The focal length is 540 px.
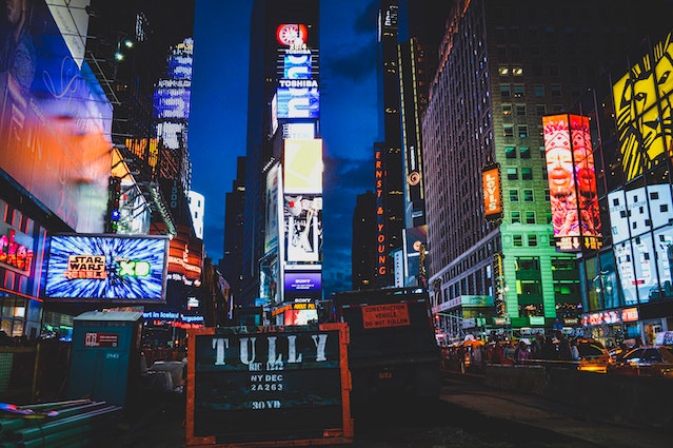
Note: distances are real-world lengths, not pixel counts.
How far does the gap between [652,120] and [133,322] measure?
1564 inches

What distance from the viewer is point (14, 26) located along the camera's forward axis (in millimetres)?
19312

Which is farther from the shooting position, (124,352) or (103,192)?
(103,192)

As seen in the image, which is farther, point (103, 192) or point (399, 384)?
point (103, 192)

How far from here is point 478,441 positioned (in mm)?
8352

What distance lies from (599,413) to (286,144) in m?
68.7

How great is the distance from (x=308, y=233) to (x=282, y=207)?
17.2ft

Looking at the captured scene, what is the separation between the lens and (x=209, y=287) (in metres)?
15.9

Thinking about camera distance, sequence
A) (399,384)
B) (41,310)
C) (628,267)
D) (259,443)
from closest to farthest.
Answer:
(259,443)
(399,384)
(41,310)
(628,267)

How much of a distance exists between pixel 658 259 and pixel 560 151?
44.4 feet

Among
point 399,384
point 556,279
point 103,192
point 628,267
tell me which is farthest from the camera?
point 556,279

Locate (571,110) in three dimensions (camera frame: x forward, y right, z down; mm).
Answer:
(51594, 22638, -10964)

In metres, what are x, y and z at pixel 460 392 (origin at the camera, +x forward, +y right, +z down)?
(17.45, 4.05, 5.49)

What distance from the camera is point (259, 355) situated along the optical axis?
729 cm

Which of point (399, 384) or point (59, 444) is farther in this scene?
point (399, 384)

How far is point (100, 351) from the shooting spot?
476 inches

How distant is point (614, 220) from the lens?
1727 inches

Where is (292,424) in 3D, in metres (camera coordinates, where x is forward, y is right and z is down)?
(7.10, -0.59, 2.65)

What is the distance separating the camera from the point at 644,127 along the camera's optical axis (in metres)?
40.2

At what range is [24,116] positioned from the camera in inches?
795

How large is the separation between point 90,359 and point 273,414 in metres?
6.77

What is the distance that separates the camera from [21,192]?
20.4m

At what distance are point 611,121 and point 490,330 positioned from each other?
125 feet
